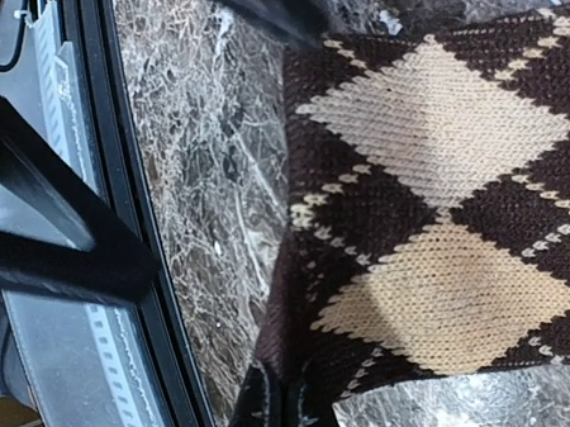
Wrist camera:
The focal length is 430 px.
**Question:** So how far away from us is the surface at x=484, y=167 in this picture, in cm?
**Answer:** 8.1

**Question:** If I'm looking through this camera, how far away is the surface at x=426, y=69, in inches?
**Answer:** 3.2

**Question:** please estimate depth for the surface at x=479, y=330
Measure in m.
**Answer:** 0.081

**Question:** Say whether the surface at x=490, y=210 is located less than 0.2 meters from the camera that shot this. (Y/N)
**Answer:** Y.

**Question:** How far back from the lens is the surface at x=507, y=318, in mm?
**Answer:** 80

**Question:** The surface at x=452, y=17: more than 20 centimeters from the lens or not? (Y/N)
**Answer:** N.

